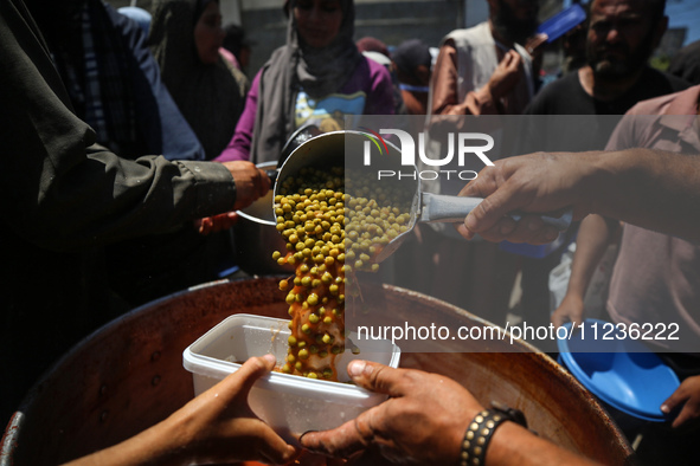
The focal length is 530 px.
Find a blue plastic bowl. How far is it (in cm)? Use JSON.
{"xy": [618, 370], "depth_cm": 96.8}
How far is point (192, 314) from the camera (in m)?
0.824
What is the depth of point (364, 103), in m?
1.217
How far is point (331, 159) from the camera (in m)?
0.835
